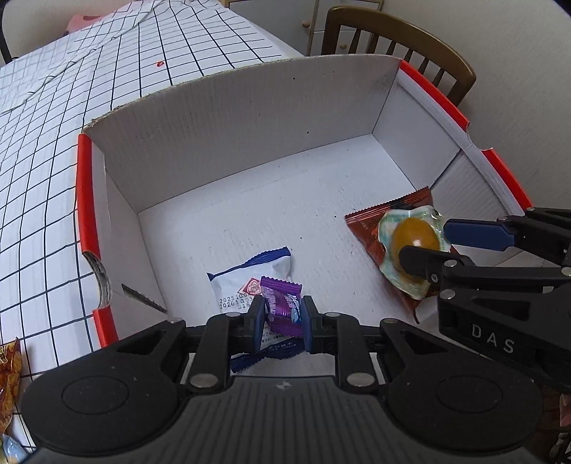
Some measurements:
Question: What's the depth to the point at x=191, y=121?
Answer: I'd estimate 17.4 cm.

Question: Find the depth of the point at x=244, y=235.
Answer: I'd estimate 22.5 cm.

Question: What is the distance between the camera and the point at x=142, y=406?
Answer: 4.5 cm or so.

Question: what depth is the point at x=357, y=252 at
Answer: I'd say 22.7 cm.

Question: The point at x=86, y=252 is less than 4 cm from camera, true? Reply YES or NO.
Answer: NO.

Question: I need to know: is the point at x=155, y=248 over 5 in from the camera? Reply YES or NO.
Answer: YES.

